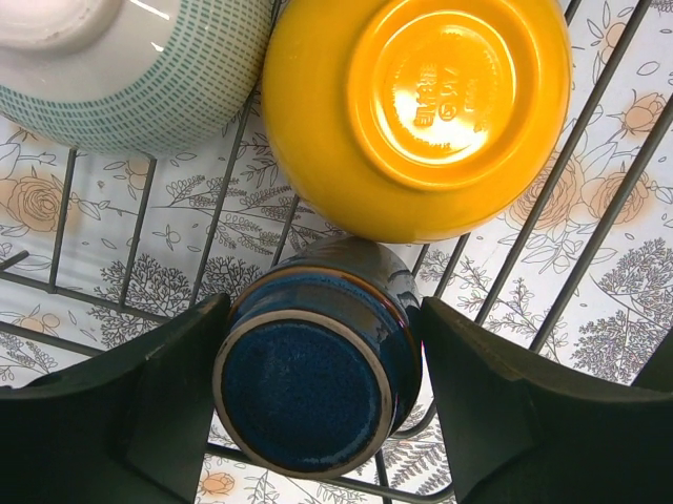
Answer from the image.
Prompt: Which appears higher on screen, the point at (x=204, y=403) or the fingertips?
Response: The fingertips.

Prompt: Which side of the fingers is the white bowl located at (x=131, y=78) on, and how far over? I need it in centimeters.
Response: 5.5 centimeters to the left.

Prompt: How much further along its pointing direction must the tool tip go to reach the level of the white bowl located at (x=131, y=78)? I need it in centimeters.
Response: Roughly 3.1 centimeters.

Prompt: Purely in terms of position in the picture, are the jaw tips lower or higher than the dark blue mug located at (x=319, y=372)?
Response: Higher.

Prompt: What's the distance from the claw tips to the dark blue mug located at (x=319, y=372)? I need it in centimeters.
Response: Roughly 4.9 centimeters.

